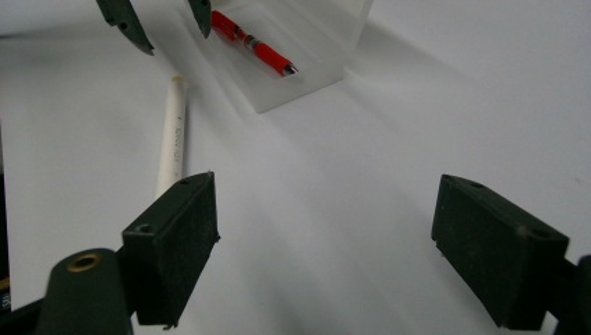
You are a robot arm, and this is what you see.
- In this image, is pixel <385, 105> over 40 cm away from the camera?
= no
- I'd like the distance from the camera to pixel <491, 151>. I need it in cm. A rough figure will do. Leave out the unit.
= 16
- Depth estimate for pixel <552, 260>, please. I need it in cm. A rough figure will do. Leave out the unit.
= 6
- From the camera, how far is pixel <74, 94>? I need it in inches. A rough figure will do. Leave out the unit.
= 10
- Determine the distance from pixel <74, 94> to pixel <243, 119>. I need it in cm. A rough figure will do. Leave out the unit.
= 15
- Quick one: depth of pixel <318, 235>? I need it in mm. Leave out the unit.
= 144
